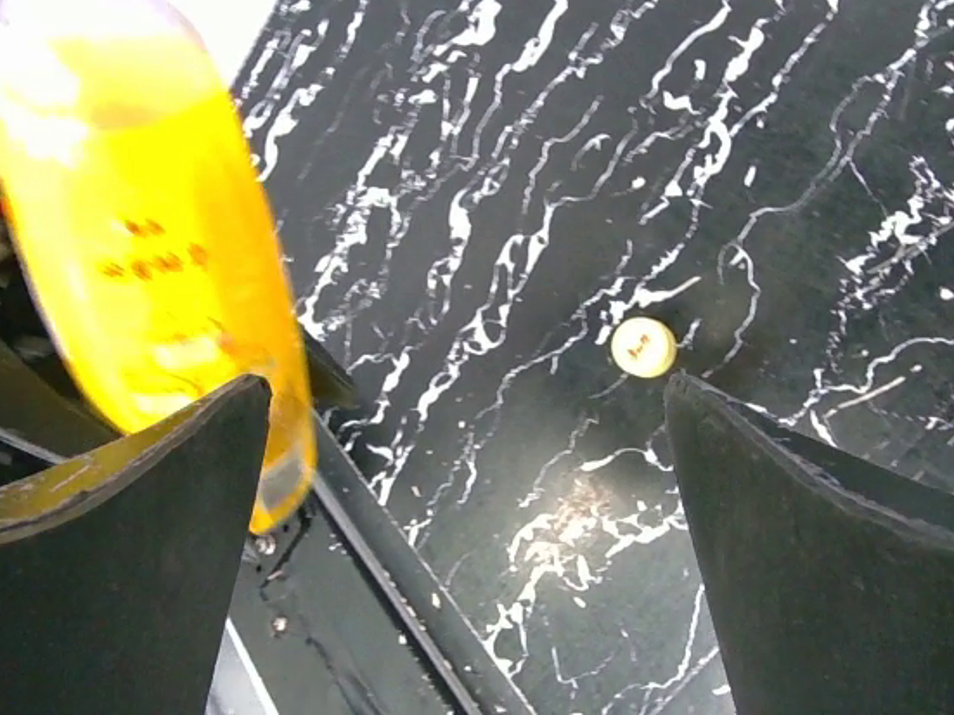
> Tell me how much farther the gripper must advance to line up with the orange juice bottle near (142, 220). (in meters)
0.025
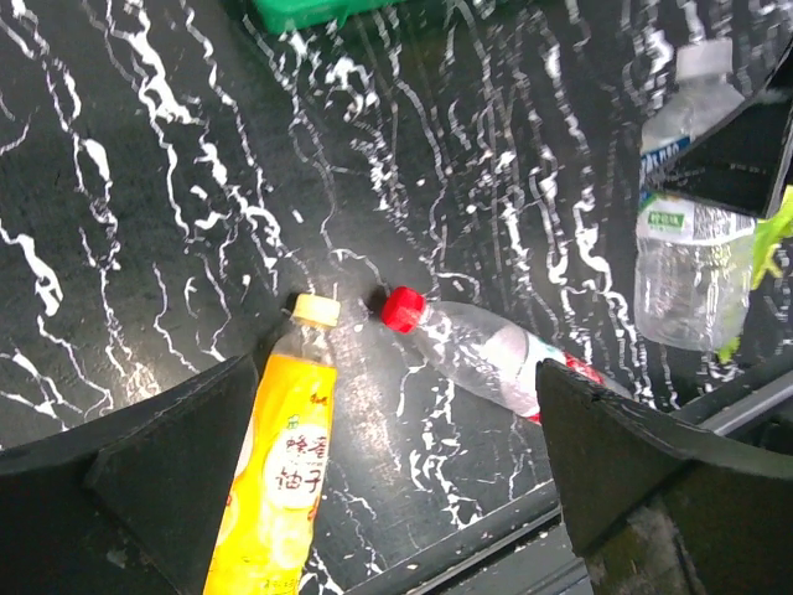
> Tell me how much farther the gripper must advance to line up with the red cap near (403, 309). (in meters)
0.141
